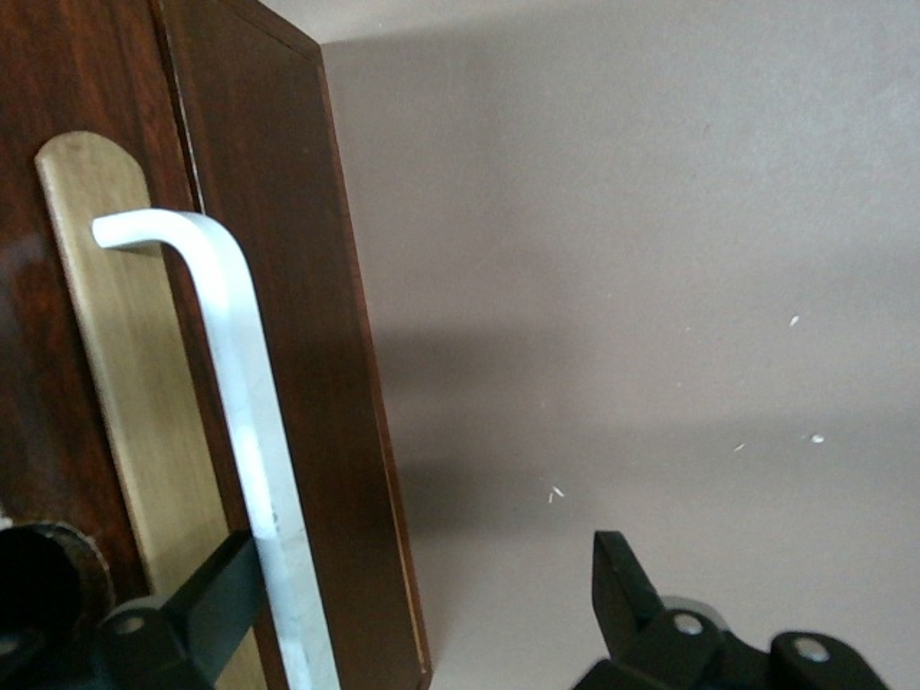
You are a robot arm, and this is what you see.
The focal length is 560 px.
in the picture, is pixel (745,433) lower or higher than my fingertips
Pixel (745,433) is higher in the picture.
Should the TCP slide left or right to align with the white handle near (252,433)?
Left, that's it.
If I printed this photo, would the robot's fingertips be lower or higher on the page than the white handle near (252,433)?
The robot's fingertips are lower in the photo.
